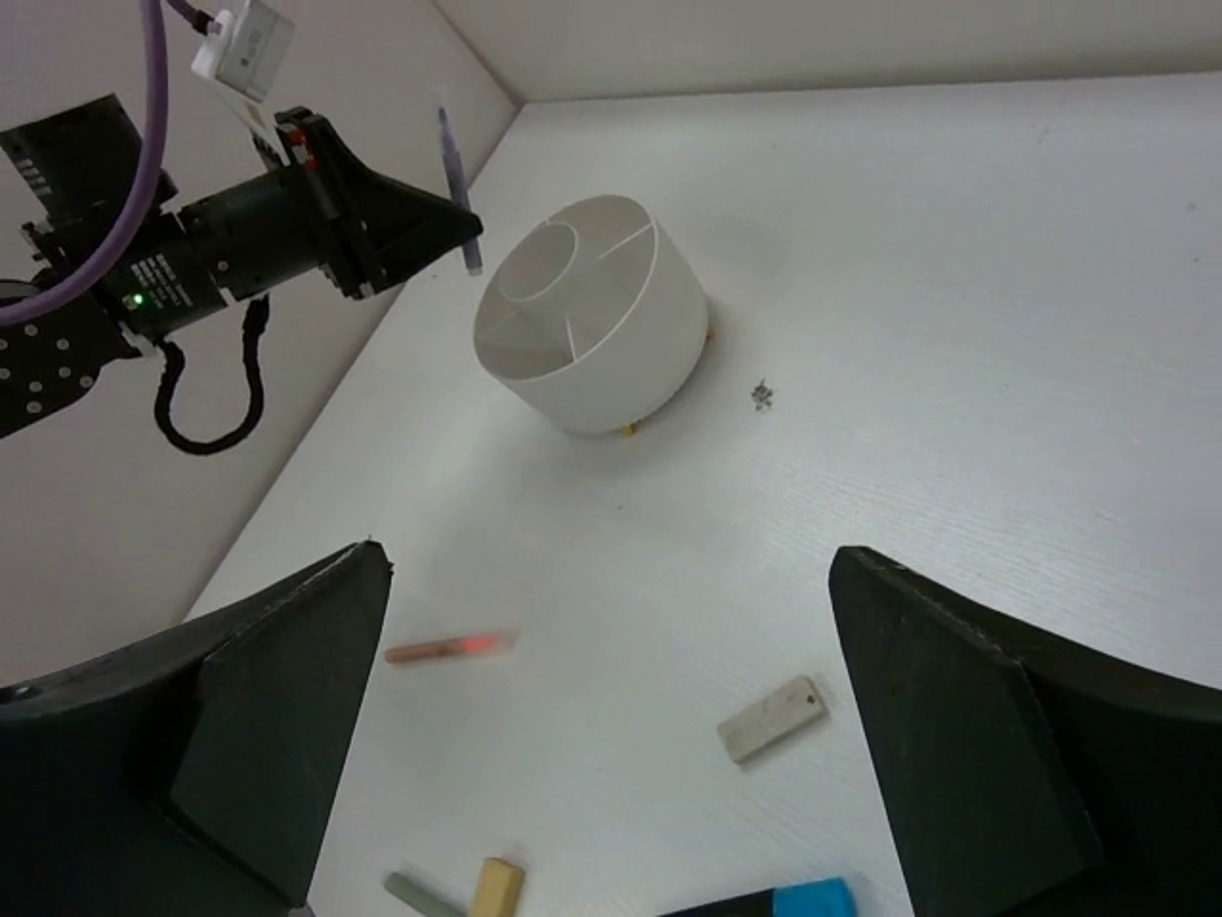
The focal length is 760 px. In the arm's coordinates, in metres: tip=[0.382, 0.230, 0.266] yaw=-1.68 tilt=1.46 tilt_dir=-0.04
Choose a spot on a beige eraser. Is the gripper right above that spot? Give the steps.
Beige eraser: at (499, 889)
Going straight down, the gripper lands at: (920, 775)
Offset right in the image ≈ -0.231 m
Offset up in the image ≈ -0.038 m
Image right, in the arm's axes = (cos(yaw), sin(yaw)) = (cos(-1.68), sin(-1.68)) = (-0.109, -0.994)
Image up, in the arm's axes = (-sin(yaw), cos(yaw)) = (0.994, -0.109)
Move = offset right × image right + offset up × image up = -0.231 × (-0.109, -0.994) + (-0.038) × (0.994, -0.109) = (-0.013, 0.234) m
Goal = tip + move = (0.382, 0.230) + (-0.013, 0.234) = (0.369, 0.464) m
Length of the move = √((-0.013)² + 0.234²) = 0.234 m
Lined up (within 0.02 m)? 0.234 ≥ 0.02, so no
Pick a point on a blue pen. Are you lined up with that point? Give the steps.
Blue pen: at (472, 258)
Going straight down, the gripper lands at: (920, 775)
Offset right in the image ≈ -0.184 m
Offset up in the image ≈ 0.313 m
Image right, in the arm's axes = (cos(yaw), sin(yaw)) = (cos(-1.68), sin(-1.68)) = (-0.109, -0.994)
Image up, in the arm's axes = (-sin(yaw), cos(yaw)) = (0.994, -0.109)
Move = offset right × image right + offset up × image up = -0.184 × (-0.109, -0.994) + 0.313 × (0.994, -0.109) = (0.331, 0.149) m
Goal = tip + move = (0.382, 0.230) + (0.331, 0.149) = (0.713, 0.379) m
Length of the move = √(0.331² + 0.149²) = 0.363 m
Lined up (within 0.02 m)? 0.363 ≥ 0.02, so no
